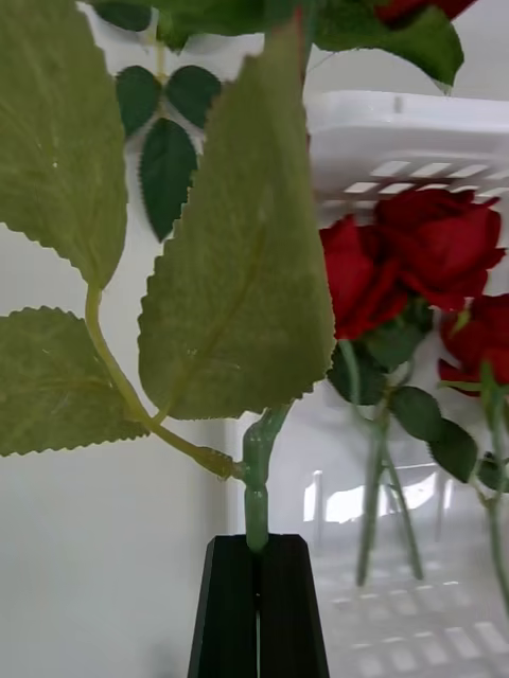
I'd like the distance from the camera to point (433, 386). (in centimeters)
Depth: 32.9cm.
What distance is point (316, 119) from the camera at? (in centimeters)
It's roughly 18.1cm from the lens.
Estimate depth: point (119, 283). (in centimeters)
Its depth is about 28.5cm.
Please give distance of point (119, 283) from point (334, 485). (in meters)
About 0.224m.
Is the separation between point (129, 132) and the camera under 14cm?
no
